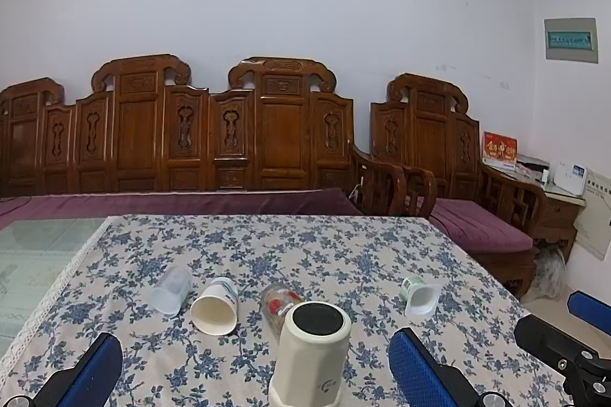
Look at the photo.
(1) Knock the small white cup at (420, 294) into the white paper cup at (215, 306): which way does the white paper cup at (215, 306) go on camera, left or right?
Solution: Left.
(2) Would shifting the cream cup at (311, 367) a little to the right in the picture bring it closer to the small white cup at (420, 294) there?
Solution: Yes.
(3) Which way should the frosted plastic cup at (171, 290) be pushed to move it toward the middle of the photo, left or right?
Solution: Right.
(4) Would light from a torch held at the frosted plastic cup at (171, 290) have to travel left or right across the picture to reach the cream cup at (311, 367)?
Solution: Right.
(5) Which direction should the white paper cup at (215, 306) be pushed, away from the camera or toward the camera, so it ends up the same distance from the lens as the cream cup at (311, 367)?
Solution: Toward the camera.
